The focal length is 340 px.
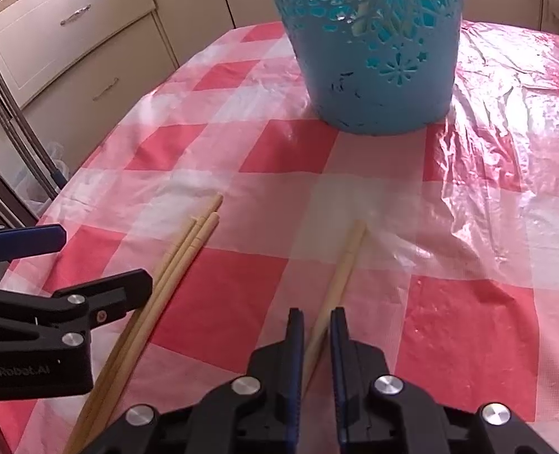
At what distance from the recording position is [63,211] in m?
0.239

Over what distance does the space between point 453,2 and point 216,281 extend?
0.187 metres

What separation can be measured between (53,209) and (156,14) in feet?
4.481

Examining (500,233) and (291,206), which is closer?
(500,233)

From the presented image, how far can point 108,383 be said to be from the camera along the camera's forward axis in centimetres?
13.3

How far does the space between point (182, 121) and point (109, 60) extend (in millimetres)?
1142

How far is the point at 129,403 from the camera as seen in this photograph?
125mm

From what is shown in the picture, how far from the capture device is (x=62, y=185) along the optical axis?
0.586m

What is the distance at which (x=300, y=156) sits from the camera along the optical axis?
20.3 centimetres

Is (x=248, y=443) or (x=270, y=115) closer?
(x=248, y=443)

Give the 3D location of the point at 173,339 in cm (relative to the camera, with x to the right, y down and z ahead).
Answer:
(-4.8, 4.9, 14.3)

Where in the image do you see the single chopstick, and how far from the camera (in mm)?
[344,264], 144 mm

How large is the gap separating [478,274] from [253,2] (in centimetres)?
127.7

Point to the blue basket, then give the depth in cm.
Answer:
(363, 30), 14.5 cm

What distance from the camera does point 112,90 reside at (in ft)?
3.782

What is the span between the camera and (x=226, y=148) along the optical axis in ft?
0.752

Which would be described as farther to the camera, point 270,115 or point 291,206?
point 270,115

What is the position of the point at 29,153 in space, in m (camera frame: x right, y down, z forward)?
(-0.481, -0.141, 0.517)

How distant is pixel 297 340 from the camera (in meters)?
0.102
